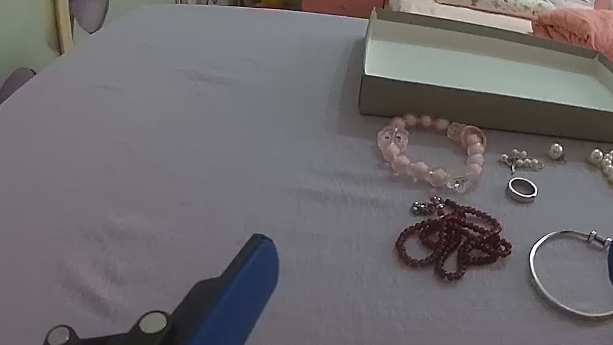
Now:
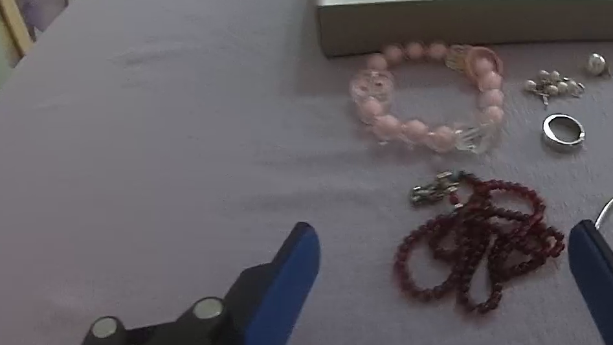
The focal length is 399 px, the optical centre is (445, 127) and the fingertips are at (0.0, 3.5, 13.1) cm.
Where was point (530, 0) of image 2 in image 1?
[514, 99]
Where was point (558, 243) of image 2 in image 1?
[506, 249]
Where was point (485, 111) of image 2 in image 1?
[469, 165]
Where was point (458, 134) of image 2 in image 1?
[448, 176]
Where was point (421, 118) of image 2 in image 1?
[426, 162]
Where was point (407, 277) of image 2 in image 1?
[402, 251]
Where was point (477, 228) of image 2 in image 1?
[453, 231]
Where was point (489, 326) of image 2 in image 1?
[451, 289]
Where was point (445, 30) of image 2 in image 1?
[449, 111]
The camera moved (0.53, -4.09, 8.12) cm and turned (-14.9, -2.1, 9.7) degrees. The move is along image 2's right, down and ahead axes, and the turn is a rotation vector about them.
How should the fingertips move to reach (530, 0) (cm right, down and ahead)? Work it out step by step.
Same point in image 1: (514, 99)
Lens distortion: too large to triangulate
Estimated depth ≈ 22.6 cm
Right of the camera ≈ 5.1 cm
Down from the camera ≈ -7.6 cm
From the fingertips = (right, down, depth) − fingertips = (5.1, -7.6, 22.6) − (0.0, 3.5, 13.1) = (5.1, -11.1, 9.5) cm
Would closing now pinch that exact spot? no
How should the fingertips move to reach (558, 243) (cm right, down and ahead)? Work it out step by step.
Same point in image 1: (506, 249)
Lens distortion: small
Corrected for the turn = (506, 249) rotated by (14.9, 2.1, -9.7) degrees = (529, 130)
Shift in y = 130 − 243 = -113 px
Pixels from centre = 130 − 127 = 3 px
Depth = (focal length × move down − pixels from centre × move ahead) ÷ shift = (399 × (-4.09) − 3 × 8.12) ÷ (-113) = (-1631.91 − 24.36) ÷ (-113) = -1656.27 ÷ (-113) = 14.7 cm
Right of the camera ≈ 4.4 cm
Down from the camera ≈ 4.5 cm
From the fingertips = (right, down, depth) − fingertips = (4.4, 4.5, 14.7) − (0.0, 3.5, 13.1) = (4.4, 1.0, 1.6) cm
Would closing now pinch that exact spot? maybe
